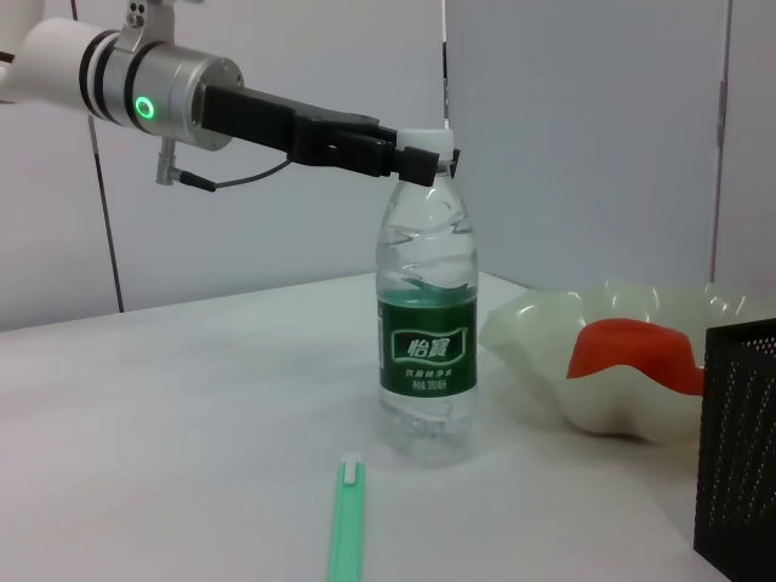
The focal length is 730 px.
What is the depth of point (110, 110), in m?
0.430
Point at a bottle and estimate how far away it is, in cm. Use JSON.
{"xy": [427, 327], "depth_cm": 42.0}
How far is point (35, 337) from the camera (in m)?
0.713
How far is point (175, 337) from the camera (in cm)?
69.6
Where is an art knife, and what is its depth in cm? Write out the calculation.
Position in the image: (346, 521)
Edges: (332, 517), (362, 518)
Size in pixels = √((362 − 332)² + (518 − 517)²) = 30 px
Real size ≈ 1.5 cm
Distance from the camera = focal length × real size ÷ size in pixels = 730 × 1.5 ÷ 30 = 36.5 cm
